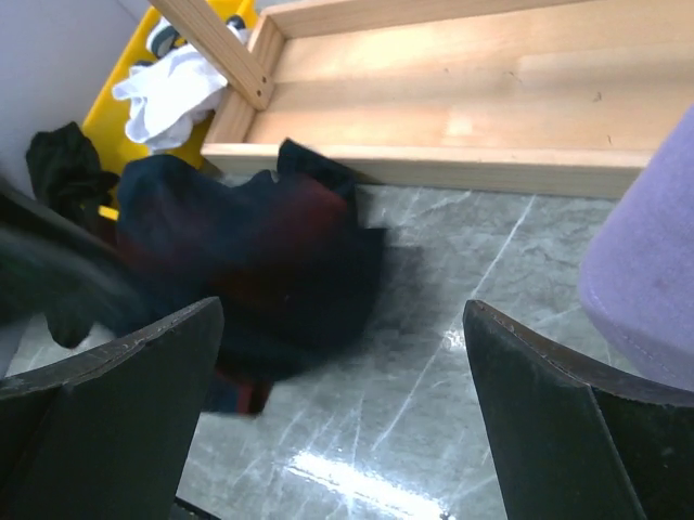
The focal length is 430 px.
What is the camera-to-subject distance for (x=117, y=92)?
0.545m

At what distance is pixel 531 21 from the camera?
45.2cm

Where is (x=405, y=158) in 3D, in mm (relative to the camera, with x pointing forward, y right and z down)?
(406, 47, -94)

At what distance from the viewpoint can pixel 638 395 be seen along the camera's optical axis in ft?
0.220

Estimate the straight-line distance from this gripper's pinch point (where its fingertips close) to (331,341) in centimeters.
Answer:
25.9

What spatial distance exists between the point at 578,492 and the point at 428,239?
0.352 metres

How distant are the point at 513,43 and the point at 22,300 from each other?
48.4 cm

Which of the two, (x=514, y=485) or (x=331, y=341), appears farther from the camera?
(x=331, y=341)

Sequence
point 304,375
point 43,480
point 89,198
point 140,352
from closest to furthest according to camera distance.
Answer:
point 43,480 < point 140,352 < point 304,375 < point 89,198

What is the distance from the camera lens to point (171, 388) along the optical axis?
0.112m

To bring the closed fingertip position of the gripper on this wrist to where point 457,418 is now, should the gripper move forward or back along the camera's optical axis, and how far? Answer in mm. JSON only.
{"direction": "forward", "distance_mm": 205}

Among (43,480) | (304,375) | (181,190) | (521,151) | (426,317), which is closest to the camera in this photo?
(43,480)

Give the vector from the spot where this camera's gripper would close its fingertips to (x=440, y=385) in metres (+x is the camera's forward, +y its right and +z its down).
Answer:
(0.220, 0.080, 0.092)

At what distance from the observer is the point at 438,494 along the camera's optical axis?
341mm

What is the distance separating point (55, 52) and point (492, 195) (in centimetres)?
75.5

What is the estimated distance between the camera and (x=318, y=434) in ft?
1.312

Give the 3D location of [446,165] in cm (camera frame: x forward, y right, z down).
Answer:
(39.4, 8.4, -8.5)

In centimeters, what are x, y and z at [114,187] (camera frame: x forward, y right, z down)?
(61.4, -34.9, -10.1)

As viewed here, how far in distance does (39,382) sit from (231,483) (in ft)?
1.331

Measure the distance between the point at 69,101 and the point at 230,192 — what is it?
1.526ft

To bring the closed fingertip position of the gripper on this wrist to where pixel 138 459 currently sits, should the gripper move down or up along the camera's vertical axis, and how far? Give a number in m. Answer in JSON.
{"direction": "down", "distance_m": 0.027}

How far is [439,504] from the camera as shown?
13.30 inches

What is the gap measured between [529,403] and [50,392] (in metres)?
0.093

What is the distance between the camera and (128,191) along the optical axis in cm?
51.1

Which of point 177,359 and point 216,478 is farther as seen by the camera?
point 216,478

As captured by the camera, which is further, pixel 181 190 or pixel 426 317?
pixel 181 190

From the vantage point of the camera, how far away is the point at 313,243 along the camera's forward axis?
41.8 centimetres
